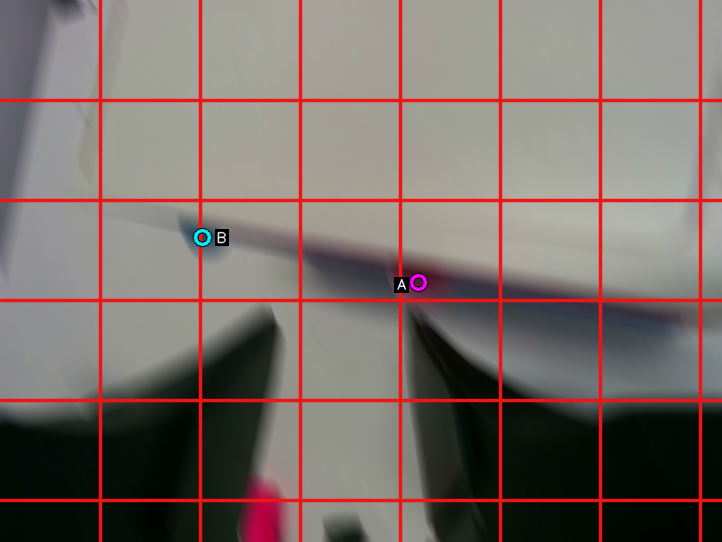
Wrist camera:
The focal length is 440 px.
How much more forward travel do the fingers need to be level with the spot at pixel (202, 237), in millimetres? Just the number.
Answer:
54
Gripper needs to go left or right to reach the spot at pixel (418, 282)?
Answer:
right
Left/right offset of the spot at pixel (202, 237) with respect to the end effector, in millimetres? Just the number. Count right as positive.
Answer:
-64
